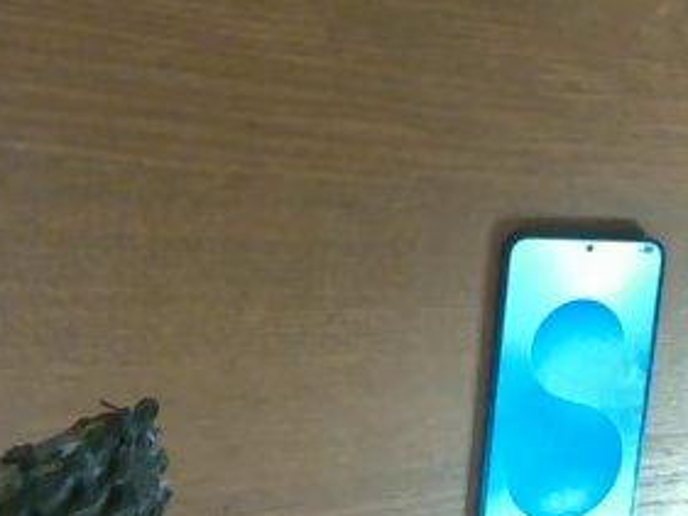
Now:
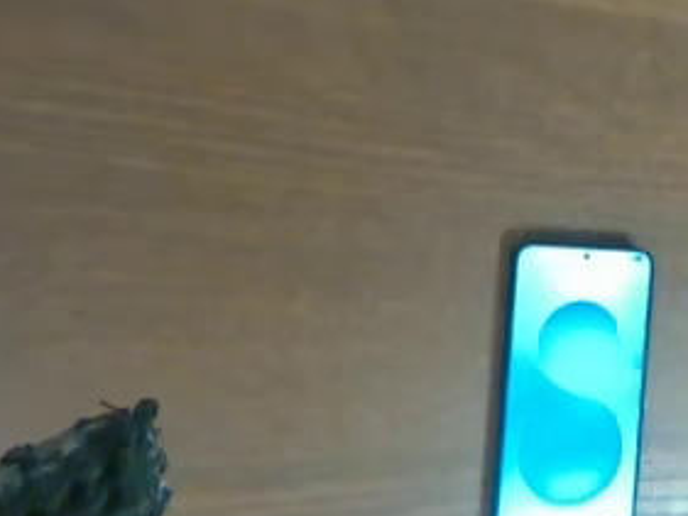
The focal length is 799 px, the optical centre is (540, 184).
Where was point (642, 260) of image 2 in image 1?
[652, 251]
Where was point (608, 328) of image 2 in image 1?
[610, 328]
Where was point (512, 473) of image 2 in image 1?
[499, 489]
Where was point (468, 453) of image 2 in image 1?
[450, 469]
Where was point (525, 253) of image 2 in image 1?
[519, 246]
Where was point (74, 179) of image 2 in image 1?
out of view
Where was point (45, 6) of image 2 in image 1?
out of view
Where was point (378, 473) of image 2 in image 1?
[346, 496]
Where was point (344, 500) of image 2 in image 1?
out of view
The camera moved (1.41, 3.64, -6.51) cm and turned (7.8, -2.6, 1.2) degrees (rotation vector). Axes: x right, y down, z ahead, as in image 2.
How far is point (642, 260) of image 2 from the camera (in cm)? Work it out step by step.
Same point in image 1: (652, 251)
Lens distortion: small
Without the rotation = (652, 251) rotated by (-7.8, 2.6, -1.2) degrees = (695, 361)
Shift in y = 361 - 260 = 101 px
Pixels from centre = 361 - 184 = 177 px
Depth = (focal length * move down - pixels from centre * move ahead) / shift = (799 * 3.64 - 177 * (-6.51)) / 101 = (2908.36 - (-1152.27)) / 101 = 4060.63 / 101 = 40.2 cm
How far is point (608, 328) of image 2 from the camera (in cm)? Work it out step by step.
Same point in image 1: (610, 328)
Lens distortion: small
Without the rotation = (610, 328) rotated by (-7.8, 2.6, -1.2) degrees = (654, 443)
Shift in y = 443 - 328 = 115 px
Pixels from centre = 443 - 184 = 259 px
Depth = (focal length * move down - pixels from centre * move ahead) / shift = (799 * 3.64 - 259 * (-6.51)) / 115 = (2908.36 - (-1686.09)) / 115 = 4594.45 / 115 = 40.0 cm
